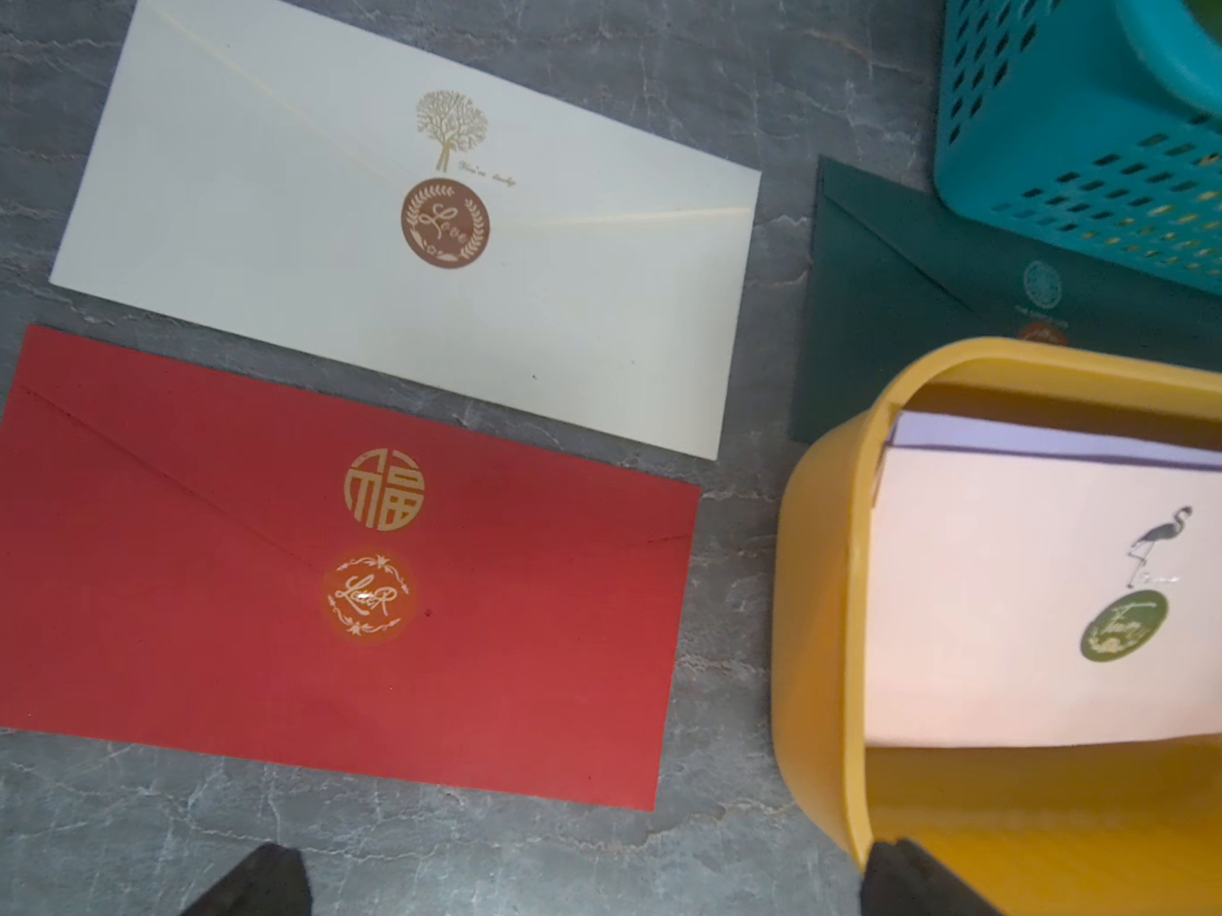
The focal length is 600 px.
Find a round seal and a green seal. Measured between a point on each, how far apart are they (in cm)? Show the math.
Round seal: at (447, 226), depth ~ 21.0 cm
Green seal: at (1129, 620), depth ~ 20.1 cm
Offset in the image plane ~ 26.2 cm
Depth offset = 21.0 - 20.1 = 0.9 cm
Straight-line distance = sqrt(offset in the image plane**2 + depth offset**2) = sqrt(26.2**2 + 0.9**2) = 26.2 cm
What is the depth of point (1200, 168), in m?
0.190
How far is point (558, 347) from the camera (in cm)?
21.5
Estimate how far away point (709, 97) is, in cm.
23.6
